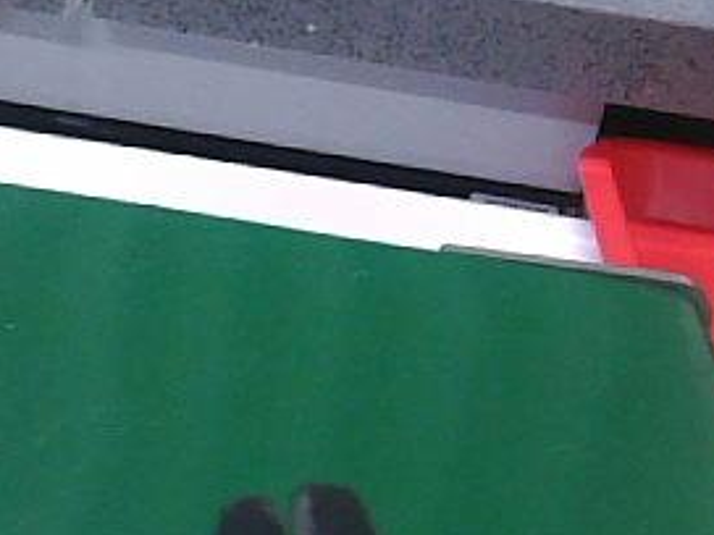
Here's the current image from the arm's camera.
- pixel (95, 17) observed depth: 52 cm.
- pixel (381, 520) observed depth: 27 cm.
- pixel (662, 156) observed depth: 54 cm.
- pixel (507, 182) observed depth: 57 cm.
